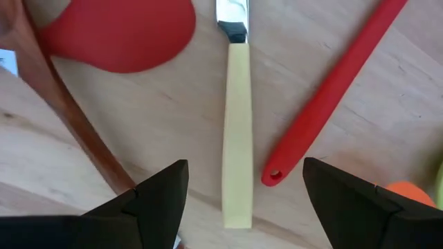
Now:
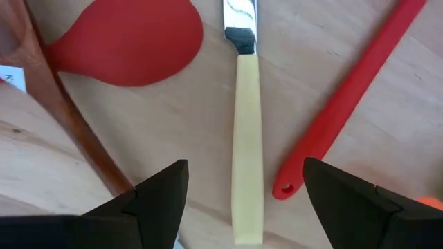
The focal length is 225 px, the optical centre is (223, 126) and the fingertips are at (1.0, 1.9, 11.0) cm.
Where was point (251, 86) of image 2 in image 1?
[242, 75]
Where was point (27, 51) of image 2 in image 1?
[18, 34]
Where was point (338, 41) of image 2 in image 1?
[327, 32]
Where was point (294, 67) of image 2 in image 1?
[284, 57]
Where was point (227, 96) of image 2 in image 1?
[218, 84]
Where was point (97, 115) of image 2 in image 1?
[90, 100]
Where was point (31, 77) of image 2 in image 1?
[23, 60]
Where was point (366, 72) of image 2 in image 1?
[353, 64]
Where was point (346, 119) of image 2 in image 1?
[333, 109]
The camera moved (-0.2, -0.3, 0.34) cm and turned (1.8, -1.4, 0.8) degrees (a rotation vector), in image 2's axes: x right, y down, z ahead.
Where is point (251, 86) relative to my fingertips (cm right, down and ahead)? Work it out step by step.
Same point in image 1: (242, 75)
Lens distortion: small
Without the rotation = (242, 75) rotated by (-1.8, 1.4, -0.8) degrees = (247, 82)
Shift in x = 247 - 251 = -4 px, too small to triangulate
Depth by eye ≈ 11.6 cm
Right of the camera = (x - centre x) * depth / focal length = (251 - 223) * 11.6 / 225 = 1.4 cm
Down from the camera = (y - centre y) * depth / focal length = (86 - 126) * 11.6 / 225 = -2.1 cm
From the fingertips = (right, down, depth) - fingertips = (1.4, -2.1, 11.6) - (1.0, 1.9, 11.0) = (0.4, -4.0, 0.6) cm
If I closed now, would that point be between the fingertips? no
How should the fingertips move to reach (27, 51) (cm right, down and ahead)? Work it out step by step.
Same point in image 1: (18, 34)
Lens distortion: small
Without the rotation = (18, 34) rotated by (-1.8, 1.4, -0.8) degrees = (29, 47)
Shift in y = 47 - 51 = -4 px, too small to triangulate
Depth by eye ≈ 10.1 cm
Right of the camera = (x - centre x) * depth / focal length = (27 - 223) * 10.1 / 225 = -8.8 cm
Down from the camera = (y - centre y) * depth / focal length = (51 - 126) * 10.1 / 225 = -3.4 cm
From the fingertips = (right, down, depth) - fingertips = (-8.8, -3.4, 10.1) - (1.0, 1.9, 11.0) = (-9.8, -5.3, -0.9) cm
If I closed now, would that point be between the fingertips? no
